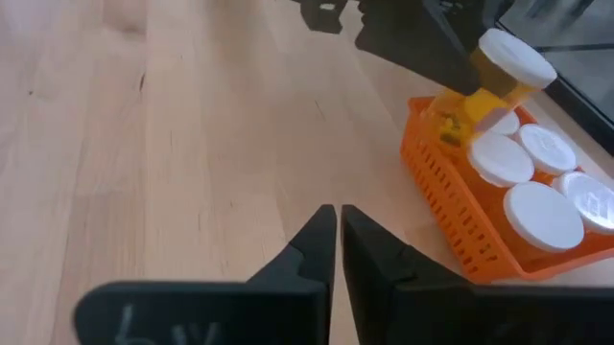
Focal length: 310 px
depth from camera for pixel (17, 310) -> Around 6.8 inches.
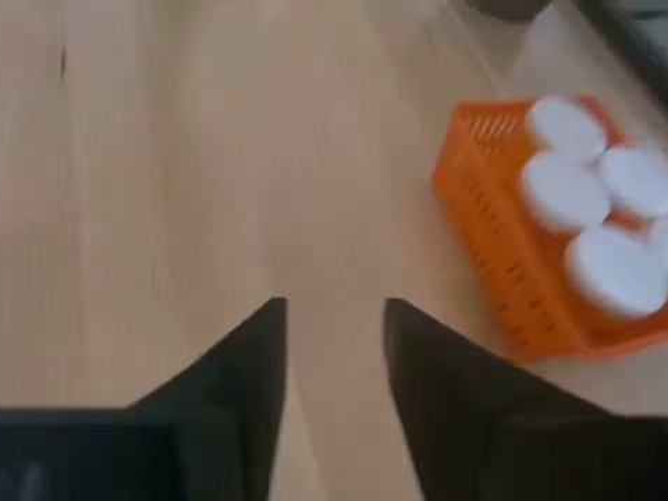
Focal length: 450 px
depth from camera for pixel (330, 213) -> Around 10.8 inches.
